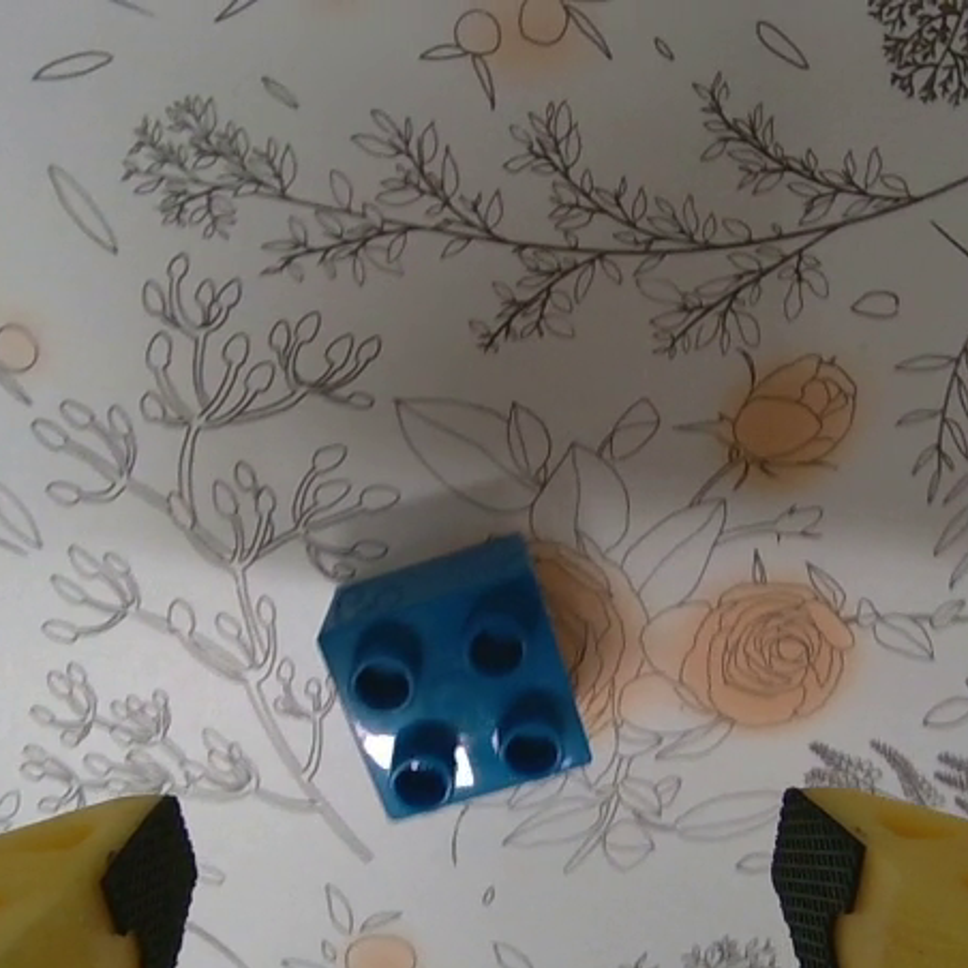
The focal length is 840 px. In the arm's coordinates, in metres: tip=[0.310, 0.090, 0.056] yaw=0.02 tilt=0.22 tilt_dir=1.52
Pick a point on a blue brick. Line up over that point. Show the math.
Blue brick: pixel (437, 647)
Going straight down, the gripper lands at: (479, 728)
Gap right in the image ~ -0.006 m
Gap up in the image ~ 0.012 m
Image right, in the arm's axes = (cos(yaw), sin(yaw)) = (cos(0.02), sin(0.02)) = (1.000, 0.020)
Image up, in the arm's axes = (-sin(yaw), cos(yaw)) = (-0.020, 1.000)
Move = gap right * image right + gap up * image up = -0.006 * (1.000, 0.020) + 0.012 * (-0.020, 1.000) = (-0.006, 0.012) m
New position = tip + move = (0.310, 0.090) + (-0.006, 0.012) = (0.304, 0.102) m
Length of the move = sqrt((-0.006)**2 + 0.012**2) = 0.013 m
Lined up before the move (within 0.02 m)? 0.013 < 0.02, so yes
